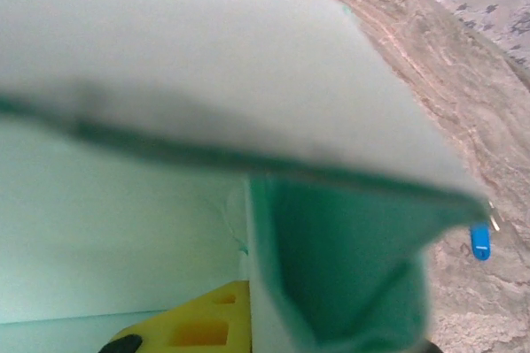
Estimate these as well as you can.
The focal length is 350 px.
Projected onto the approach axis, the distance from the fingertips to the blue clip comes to 19.4 centimeters.
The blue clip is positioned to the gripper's right.
